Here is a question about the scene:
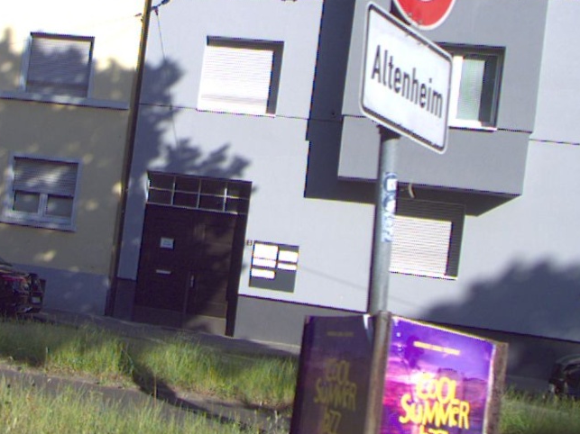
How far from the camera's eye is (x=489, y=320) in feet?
64.7

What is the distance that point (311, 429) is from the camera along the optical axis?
937 cm

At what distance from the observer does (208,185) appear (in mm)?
23502

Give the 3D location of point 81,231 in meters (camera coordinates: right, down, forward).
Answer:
(-4.89, 0.32, 20.40)

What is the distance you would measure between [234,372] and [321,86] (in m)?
10.8

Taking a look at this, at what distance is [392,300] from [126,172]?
21.7ft

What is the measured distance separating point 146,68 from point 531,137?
8.48m

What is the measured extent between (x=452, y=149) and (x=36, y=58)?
64.1 ft

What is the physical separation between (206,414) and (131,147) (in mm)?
12272

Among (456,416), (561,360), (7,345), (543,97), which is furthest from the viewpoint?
(543,97)

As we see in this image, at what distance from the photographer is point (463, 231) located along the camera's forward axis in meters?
20.1

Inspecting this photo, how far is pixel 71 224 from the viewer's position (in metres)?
20.5

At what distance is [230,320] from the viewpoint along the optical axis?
20246mm

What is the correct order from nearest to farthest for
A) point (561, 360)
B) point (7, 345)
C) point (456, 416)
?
1. point (456, 416)
2. point (7, 345)
3. point (561, 360)

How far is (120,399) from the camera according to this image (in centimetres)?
937

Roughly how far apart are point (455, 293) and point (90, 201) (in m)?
8.36

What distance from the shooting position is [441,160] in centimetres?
328

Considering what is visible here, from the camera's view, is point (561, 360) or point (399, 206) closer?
point (561, 360)

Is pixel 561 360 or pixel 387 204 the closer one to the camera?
pixel 561 360

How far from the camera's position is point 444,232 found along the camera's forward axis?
20.1 m

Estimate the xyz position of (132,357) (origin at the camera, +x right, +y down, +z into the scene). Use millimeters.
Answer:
(-1960, 1686, 10822)

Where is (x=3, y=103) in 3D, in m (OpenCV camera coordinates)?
(-6.91, -2.68, 20.73)

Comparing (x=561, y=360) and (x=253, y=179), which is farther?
(x=253, y=179)
